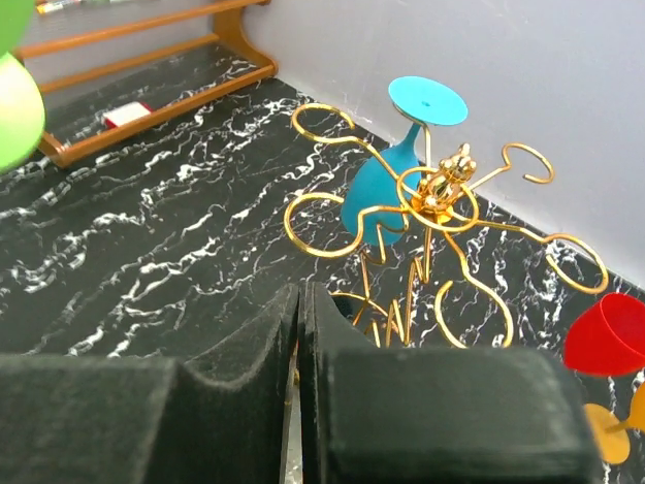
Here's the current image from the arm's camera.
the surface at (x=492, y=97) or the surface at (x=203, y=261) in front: surface at (x=203, y=261)
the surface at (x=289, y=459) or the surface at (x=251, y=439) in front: surface at (x=251, y=439)
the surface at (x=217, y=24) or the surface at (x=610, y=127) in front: surface at (x=610, y=127)
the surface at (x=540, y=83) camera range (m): 0.649
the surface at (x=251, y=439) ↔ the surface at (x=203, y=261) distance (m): 0.523
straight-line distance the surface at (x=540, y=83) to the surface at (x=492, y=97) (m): 0.076
